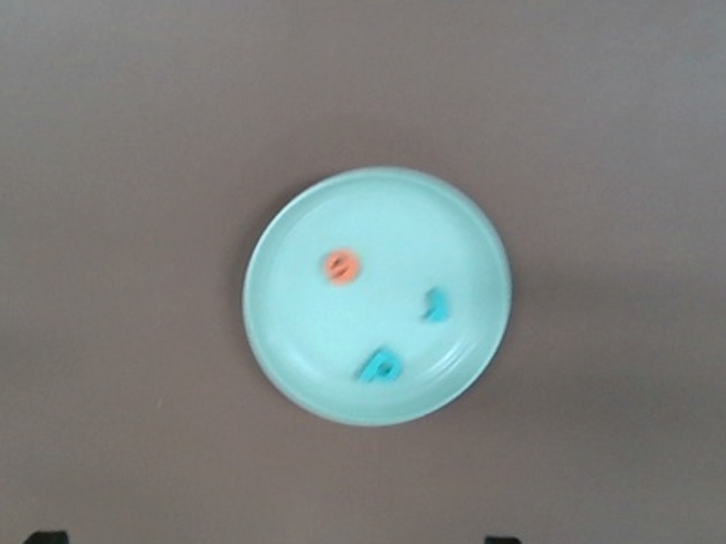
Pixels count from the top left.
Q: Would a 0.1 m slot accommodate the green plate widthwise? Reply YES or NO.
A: NO.
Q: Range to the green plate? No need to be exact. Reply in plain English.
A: The camera is separated from the green plate by 0.54 m.
